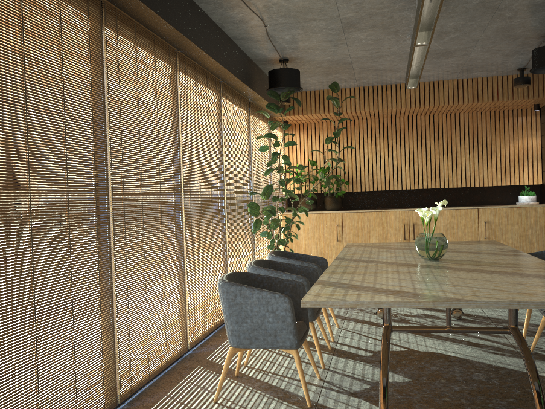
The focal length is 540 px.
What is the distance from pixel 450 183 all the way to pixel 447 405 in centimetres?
712

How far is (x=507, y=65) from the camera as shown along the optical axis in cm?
839

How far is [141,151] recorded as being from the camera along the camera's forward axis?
4529 mm

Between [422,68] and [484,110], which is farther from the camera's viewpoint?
[484,110]

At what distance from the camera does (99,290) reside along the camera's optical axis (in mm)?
3791

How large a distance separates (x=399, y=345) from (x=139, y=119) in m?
3.37

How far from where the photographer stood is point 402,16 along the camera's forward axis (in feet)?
19.3

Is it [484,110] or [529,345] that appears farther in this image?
[484,110]

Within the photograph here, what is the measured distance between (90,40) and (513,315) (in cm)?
348

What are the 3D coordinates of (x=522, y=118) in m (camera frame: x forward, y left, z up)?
(10.09, -4.72, 1.61)

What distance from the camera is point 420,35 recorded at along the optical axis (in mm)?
4595

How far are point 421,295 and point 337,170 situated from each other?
7743 millimetres

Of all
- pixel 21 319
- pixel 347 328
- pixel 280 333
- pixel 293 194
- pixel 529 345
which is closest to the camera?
pixel 21 319

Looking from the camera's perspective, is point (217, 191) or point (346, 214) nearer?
point (217, 191)

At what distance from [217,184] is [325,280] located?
10.6 feet

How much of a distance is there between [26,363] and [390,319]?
92.2 inches

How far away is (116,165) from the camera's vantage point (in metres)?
4.09

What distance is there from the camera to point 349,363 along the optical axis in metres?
4.91

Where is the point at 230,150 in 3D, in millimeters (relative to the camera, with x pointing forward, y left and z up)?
(7141, 563, 716)

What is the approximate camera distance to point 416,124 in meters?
10.5

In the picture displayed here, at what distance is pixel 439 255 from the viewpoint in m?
4.78

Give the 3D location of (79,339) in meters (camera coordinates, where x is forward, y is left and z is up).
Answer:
(3.53, 1.28, -0.89)

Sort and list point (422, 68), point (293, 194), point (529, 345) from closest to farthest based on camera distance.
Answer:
1. point (529, 345)
2. point (422, 68)
3. point (293, 194)
